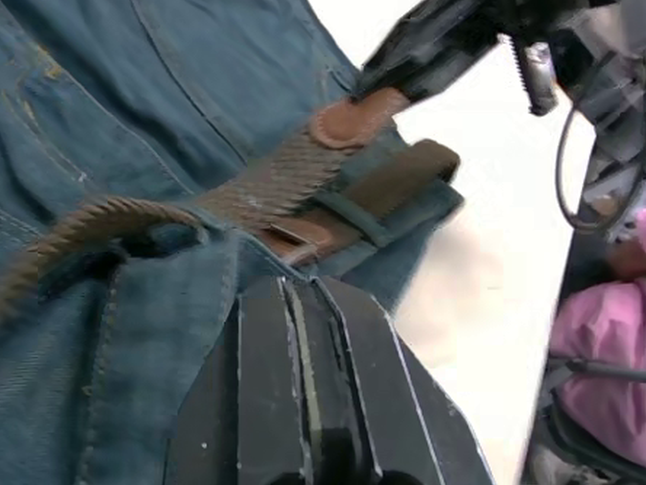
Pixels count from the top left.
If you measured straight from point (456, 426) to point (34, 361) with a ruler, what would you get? About 0.139 m, straight-line.
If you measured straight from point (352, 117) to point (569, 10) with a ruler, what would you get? About 0.095 m, straight-line.
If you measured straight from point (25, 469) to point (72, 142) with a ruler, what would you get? About 0.133 m, straight-line.
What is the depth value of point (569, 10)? It's roughly 0.245 m from the lens.
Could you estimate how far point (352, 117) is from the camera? The depth is 0.251 m.
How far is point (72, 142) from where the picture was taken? Roughly 0.226 m.
